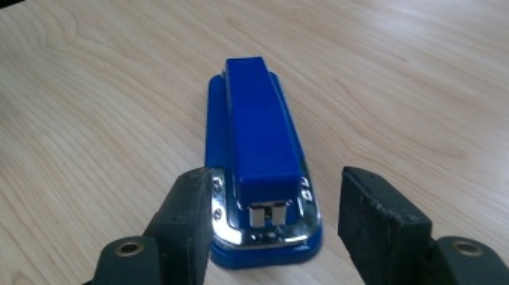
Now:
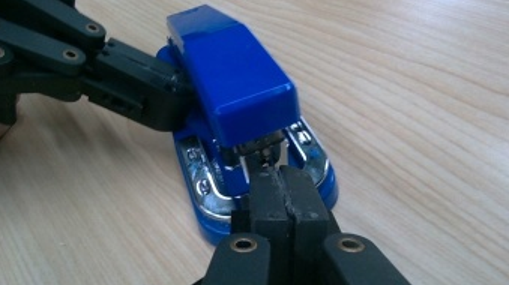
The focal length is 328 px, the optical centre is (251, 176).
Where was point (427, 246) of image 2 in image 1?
out of view
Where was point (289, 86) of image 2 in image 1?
moved
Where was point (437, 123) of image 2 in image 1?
out of view
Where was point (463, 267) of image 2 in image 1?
out of view
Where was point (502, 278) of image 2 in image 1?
out of view
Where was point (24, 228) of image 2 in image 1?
out of view
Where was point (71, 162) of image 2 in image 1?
out of view
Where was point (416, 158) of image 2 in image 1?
out of view
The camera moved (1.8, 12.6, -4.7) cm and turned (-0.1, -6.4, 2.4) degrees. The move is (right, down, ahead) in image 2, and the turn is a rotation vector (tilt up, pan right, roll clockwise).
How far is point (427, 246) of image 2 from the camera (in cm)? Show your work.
Match in image 1: out of view, so can't triangulate
Estimated depth ~ 11.7 cm
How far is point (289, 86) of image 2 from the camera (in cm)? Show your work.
Match in image 1: it moved, so can't triangulate
Estimated depth ~ 8.4 cm
